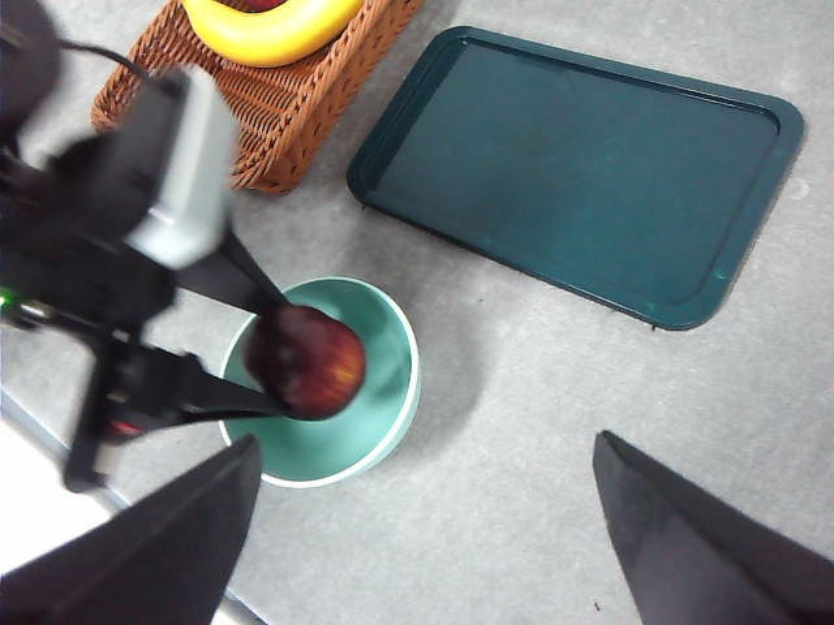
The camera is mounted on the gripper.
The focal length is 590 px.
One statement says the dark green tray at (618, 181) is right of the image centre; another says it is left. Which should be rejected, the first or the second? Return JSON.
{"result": "the second"}
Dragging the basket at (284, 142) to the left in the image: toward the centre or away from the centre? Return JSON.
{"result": "away from the centre"}
